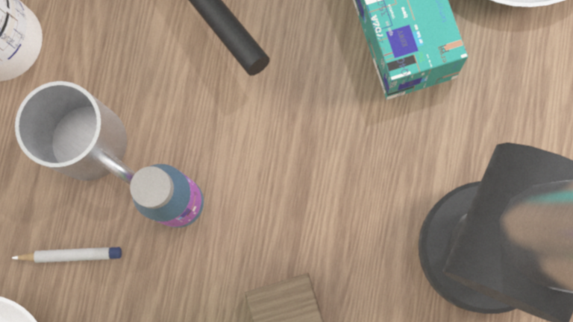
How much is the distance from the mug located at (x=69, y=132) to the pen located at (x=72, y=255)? 108 mm.
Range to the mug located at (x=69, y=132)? 762 mm.
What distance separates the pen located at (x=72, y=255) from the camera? 739 mm.
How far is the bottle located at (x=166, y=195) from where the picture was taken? 636 mm.
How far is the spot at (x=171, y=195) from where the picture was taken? 646 mm.
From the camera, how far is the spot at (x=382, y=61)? 699 mm.
